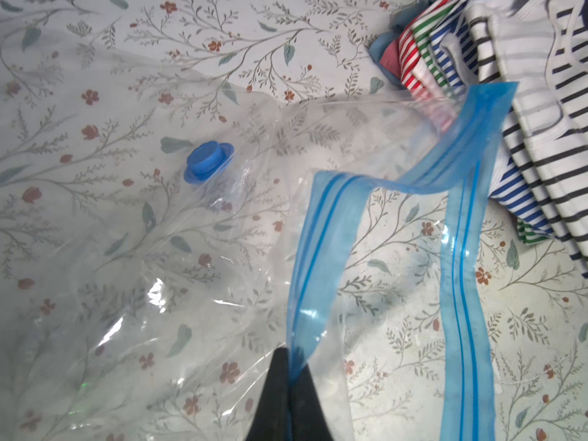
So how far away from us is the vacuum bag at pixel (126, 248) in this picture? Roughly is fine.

22 cm, roughly.

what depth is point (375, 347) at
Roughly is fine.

Roughly 24 cm from the viewpoint.

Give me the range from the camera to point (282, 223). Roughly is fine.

25 cm or so.

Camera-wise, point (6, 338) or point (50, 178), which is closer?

That's point (6, 338).

